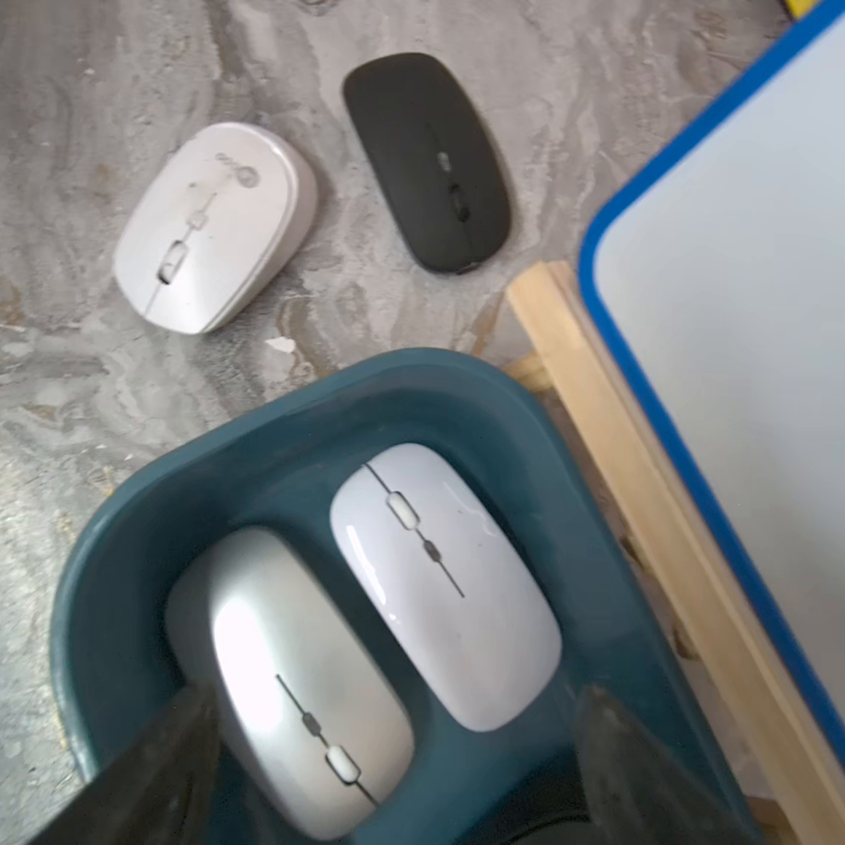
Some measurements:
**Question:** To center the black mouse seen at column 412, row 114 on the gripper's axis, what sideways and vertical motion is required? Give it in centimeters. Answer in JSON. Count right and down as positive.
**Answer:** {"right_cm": 0.6, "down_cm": -11.1}

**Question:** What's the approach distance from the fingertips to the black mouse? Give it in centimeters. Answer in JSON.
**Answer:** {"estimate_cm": 21.5}

